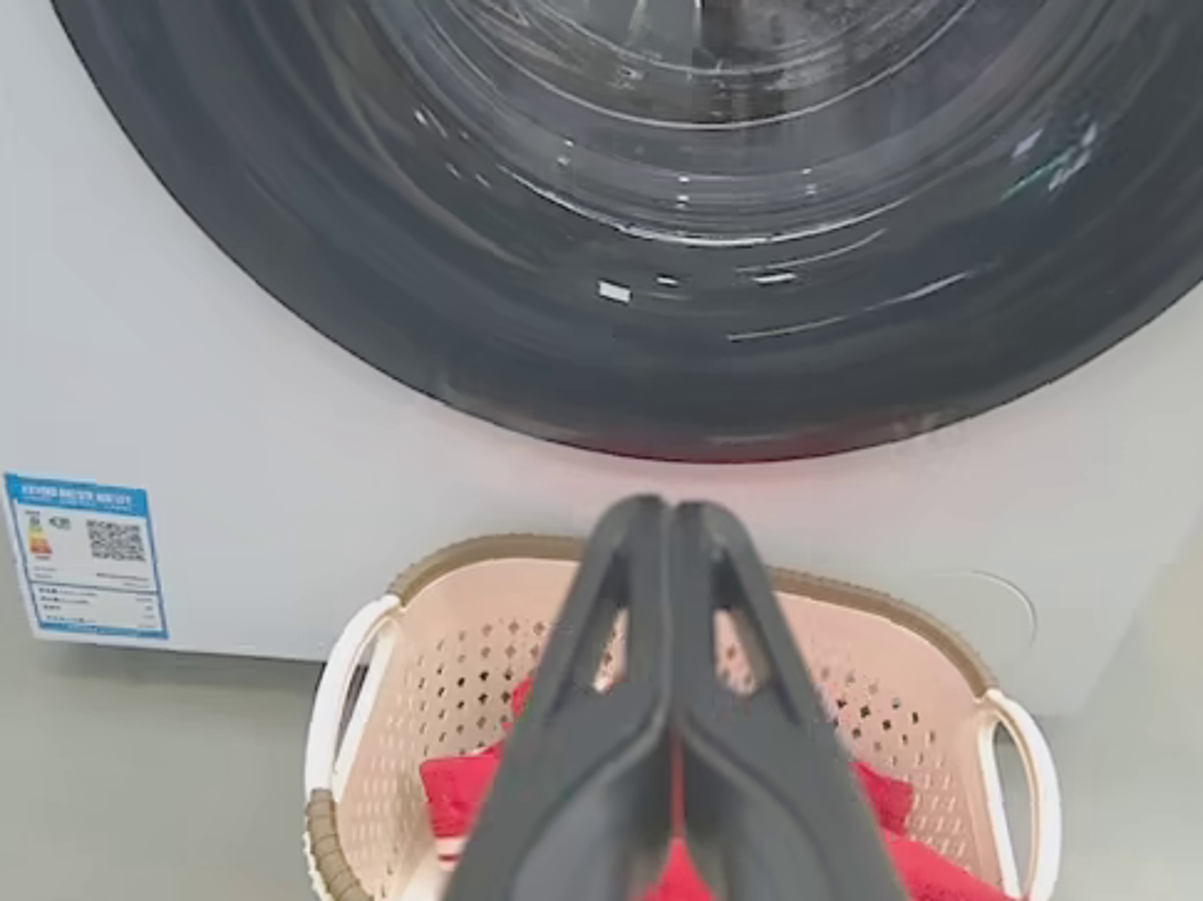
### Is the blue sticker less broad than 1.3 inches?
No

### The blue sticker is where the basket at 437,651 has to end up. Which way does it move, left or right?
left

